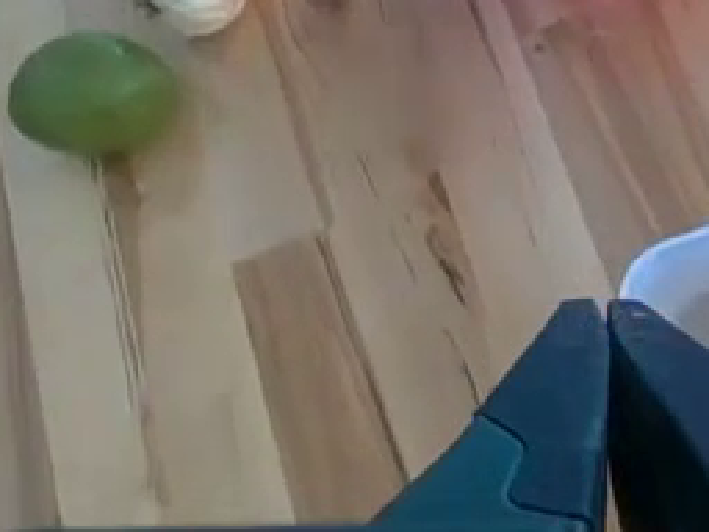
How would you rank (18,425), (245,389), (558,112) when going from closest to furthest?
(558,112), (245,389), (18,425)

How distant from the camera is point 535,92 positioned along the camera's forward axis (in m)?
0.33

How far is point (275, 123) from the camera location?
363mm

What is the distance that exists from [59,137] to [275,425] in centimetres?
13.4

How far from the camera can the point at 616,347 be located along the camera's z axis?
8.8 centimetres

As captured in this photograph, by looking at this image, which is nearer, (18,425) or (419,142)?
(419,142)

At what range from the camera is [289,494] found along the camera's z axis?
13.15 inches

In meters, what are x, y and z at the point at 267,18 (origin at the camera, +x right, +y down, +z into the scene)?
(-0.034, -0.101, 0.373)

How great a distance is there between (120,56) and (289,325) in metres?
0.12

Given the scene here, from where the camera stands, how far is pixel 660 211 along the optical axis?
301 millimetres

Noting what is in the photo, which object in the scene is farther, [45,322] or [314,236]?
[45,322]

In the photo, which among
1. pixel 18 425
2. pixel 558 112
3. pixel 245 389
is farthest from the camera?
pixel 18 425

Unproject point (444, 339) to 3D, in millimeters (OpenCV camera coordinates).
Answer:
(33, 26, 322)

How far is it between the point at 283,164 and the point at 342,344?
75 mm

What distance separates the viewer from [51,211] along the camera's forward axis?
15.48 inches

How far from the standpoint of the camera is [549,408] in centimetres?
7.5

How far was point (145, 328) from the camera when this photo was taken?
1.205ft

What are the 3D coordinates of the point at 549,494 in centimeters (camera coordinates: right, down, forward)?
(1.3, 1.6, 6.2)

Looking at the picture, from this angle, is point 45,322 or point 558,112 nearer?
point 558,112

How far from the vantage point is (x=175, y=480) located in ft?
1.15

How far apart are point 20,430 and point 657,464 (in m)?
0.34

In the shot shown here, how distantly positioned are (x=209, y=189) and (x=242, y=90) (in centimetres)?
4.2

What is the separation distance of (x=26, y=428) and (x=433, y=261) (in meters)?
0.17
